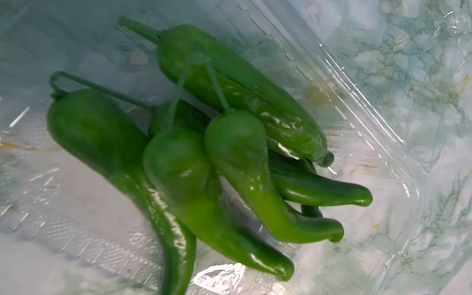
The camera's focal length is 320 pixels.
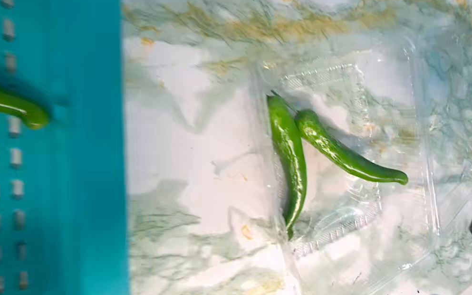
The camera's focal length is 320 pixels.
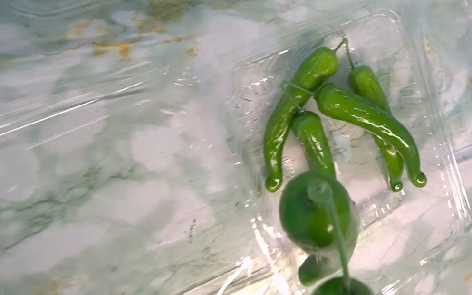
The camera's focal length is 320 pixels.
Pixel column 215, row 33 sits 0.219 metres from the camera.
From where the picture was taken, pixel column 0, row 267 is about 0.230 metres away.
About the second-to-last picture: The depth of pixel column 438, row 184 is 0.305 metres.
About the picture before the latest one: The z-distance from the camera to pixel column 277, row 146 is 0.253 metres.
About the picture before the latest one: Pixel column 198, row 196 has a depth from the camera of 0.244 metres.
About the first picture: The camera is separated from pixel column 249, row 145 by 0.127 metres.
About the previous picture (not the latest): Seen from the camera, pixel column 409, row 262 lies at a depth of 0.302 metres.
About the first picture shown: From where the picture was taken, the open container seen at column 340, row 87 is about 0.187 metres away.
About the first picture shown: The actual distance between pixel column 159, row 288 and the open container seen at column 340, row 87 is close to 0.139 metres.
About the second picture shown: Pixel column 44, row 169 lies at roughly 0.218 metres from the camera.
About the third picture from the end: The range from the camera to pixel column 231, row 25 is 0.165 metres.
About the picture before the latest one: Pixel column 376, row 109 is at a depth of 0.273 metres.
